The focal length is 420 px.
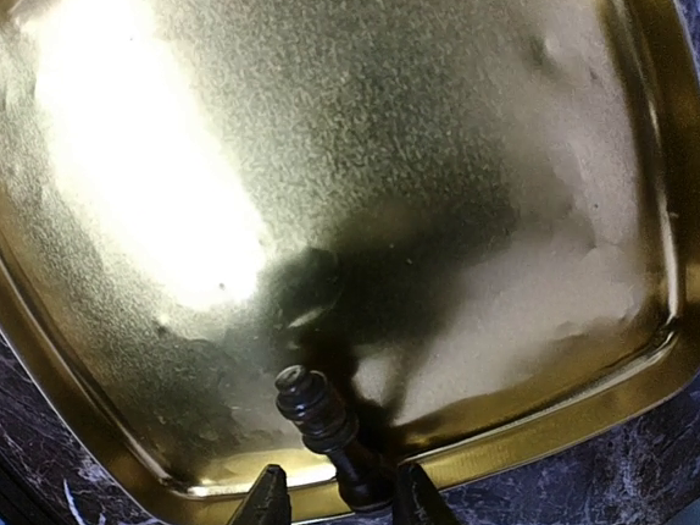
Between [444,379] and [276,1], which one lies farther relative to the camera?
[444,379]

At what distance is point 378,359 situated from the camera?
0.318 feet

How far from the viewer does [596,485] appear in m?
0.12

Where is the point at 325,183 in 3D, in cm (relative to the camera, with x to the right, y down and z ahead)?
(-0.5, -1.6, 8.2)

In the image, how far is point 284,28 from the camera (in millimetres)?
71

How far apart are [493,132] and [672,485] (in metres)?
0.16

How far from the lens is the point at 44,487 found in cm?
13.4

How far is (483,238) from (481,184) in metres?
0.01

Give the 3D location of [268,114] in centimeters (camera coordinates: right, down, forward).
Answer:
(-1.6, -2.9, 7.8)

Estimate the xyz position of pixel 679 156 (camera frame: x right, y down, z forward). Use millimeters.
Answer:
(75, -24, 73)

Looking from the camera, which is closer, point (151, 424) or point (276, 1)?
point (276, 1)

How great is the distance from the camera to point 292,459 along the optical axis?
111 millimetres

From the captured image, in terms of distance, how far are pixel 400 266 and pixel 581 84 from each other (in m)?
0.06

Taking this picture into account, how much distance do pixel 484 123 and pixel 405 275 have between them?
0.117ft

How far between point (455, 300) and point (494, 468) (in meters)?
0.05

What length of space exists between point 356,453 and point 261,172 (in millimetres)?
68

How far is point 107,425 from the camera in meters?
0.11

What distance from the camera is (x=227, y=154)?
0.08 meters

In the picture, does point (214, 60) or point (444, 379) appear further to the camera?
point (444, 379)

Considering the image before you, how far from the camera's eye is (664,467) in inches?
4.50

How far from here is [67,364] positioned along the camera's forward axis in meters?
0.10
